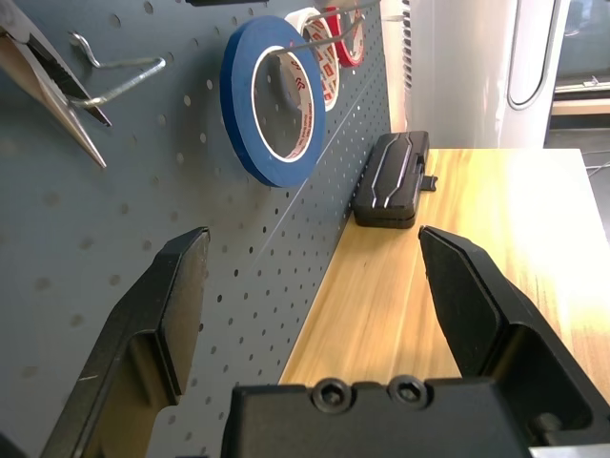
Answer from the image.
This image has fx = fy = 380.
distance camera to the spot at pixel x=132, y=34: 17.7 centimeters
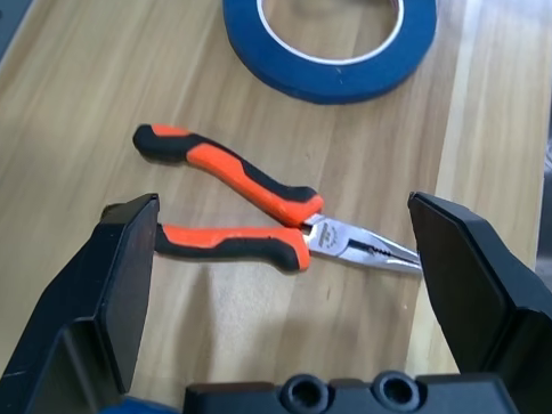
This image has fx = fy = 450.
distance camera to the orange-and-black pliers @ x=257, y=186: 22.0 centimeters
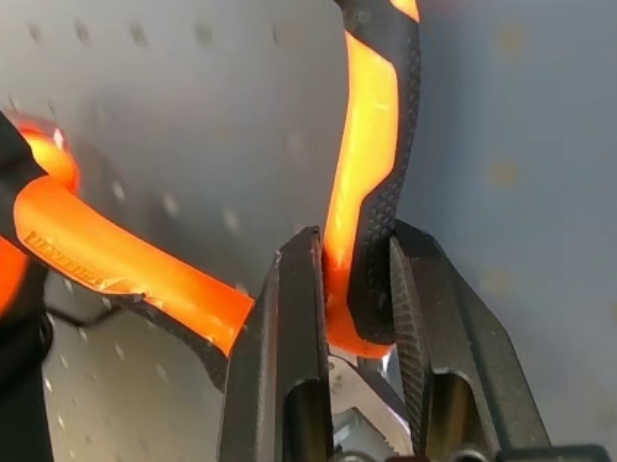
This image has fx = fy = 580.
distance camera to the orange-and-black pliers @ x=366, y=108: 10.6 centimeters
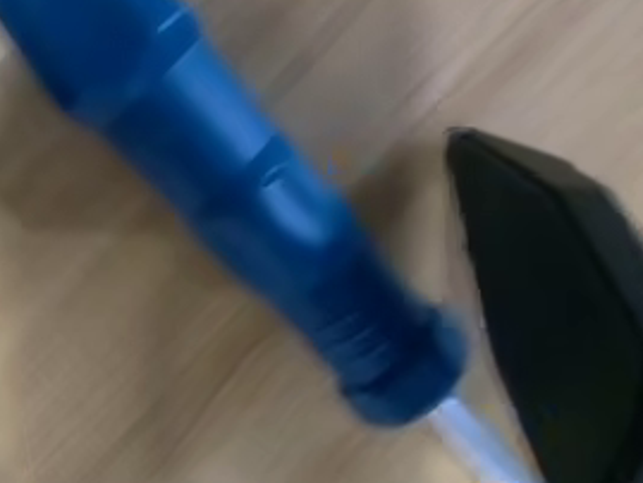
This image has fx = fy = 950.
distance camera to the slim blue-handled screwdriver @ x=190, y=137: 11.2 centimeters
